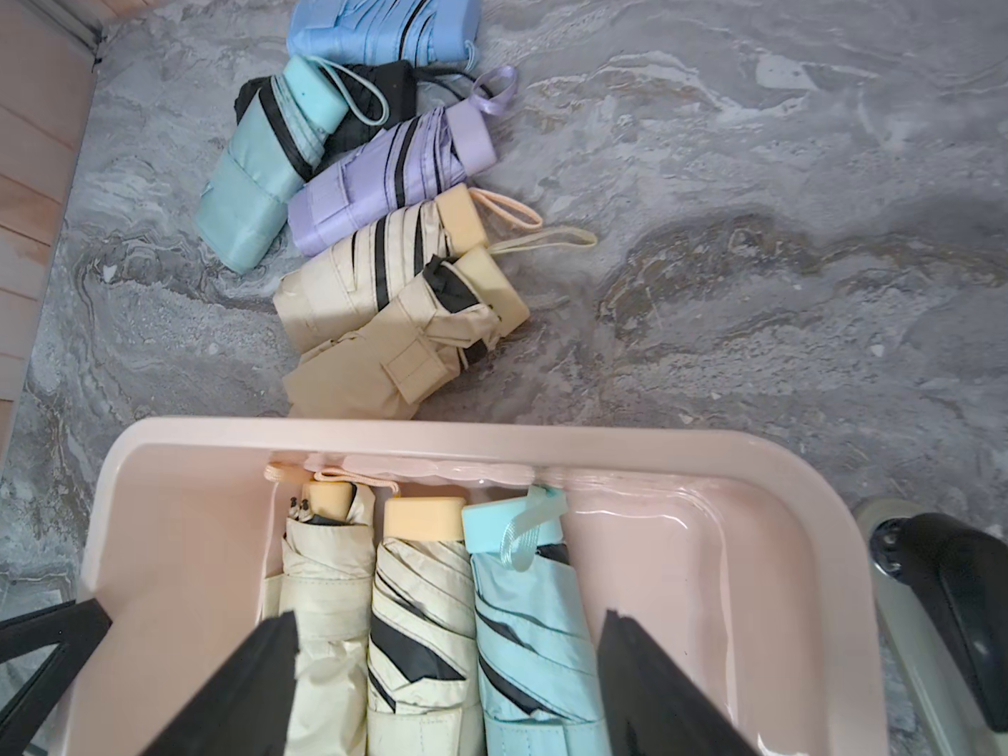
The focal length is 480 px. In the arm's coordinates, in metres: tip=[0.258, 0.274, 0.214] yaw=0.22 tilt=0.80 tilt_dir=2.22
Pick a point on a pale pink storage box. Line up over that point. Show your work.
Pale pink storage box: at (710, 531)
Going straight down, the gripper lands at: (587, 550)
Offset right in the image ≈ 0.062 m
Offset up in the image ≈ 0.013 m
Image right, in the arm's axes = (cos(yaw), sin(yaw)) = (cos(0.22), sin(0.22)) = (0.976, 0.218)
Image up, in the arm's axes = (-sin(yaw), cos(yaw)) = (-0.218, 0.976)
Move = offset right × image right + offset up × image up = 0.062 × (0.976, 0.218) + 0.013 × (-0.218, 0.976) = (0.058, 0.026) m
Target = tip + move = (0.258, 0.274) + (0.058, 0.026) = (0.316, 0.300) m
Distance to move = √(0.058² + 0.026²) = 0.064 m
Lined up before moving (within 0.02 m)? 0.064 ≥ 0.02, so no
